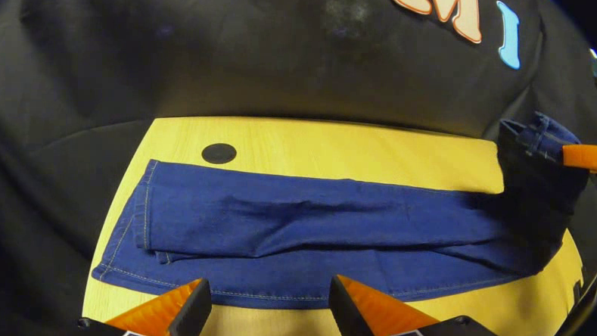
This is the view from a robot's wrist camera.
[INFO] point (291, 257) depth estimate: 8.3in
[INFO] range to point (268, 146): 14.4in
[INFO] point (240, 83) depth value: 14.9in
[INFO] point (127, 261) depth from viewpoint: 6.6in
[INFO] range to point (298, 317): 6.5in
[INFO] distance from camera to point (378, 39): 13.5in
